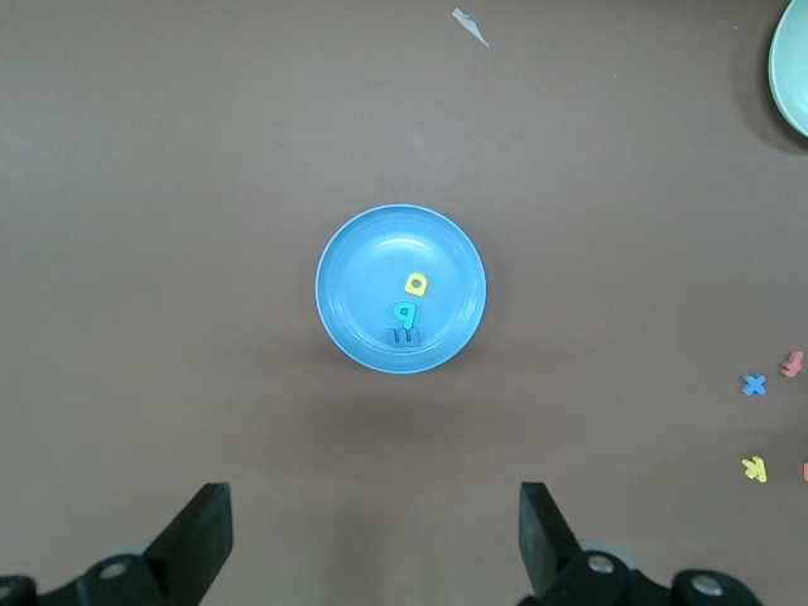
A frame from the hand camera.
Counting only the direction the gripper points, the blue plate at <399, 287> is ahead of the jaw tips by forty-two centimetres.
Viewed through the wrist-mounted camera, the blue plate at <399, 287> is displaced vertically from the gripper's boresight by five centimetres up.
